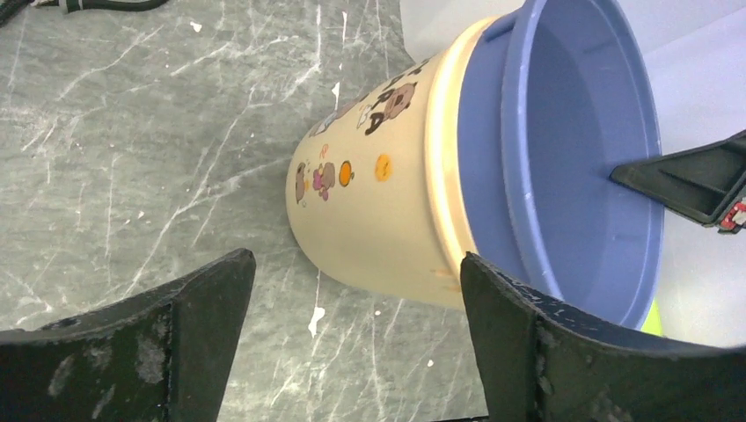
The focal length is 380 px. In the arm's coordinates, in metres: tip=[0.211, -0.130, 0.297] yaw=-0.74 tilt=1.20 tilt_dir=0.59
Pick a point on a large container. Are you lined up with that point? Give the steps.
Large container: pixel (459, 164)
Going straight down, the gripper lands at: (216, 285)
Gap right in the picture ≈ 0.073 m
Gap up in the picture ≈ 0.058 m
Picture right, in the arm's axes = (cos(yaw), sin(yaw)) = (cos(-0.74), sin(-0.74)) = (0.738, -0.674)
Picture up, in the arm's axes = (-sin(yaw), cos(yaw)) = (0.674, 0.738)
Move = gap right × picture right + gap up × picture up = 0.073 × (0.738, -0.674) + 0.058 × (0.674, 0.738) = (0.093, -0.006) m
Goal = tip + move = (0.211, -0.130) + (0.093, -0.006) = (0.304, -0.136) m
Distance to move = √(0.093² + (-0.006)²) = 0.093 m
Lined up (within 0.02 m)? 0.093 ≥ 0.02, so no
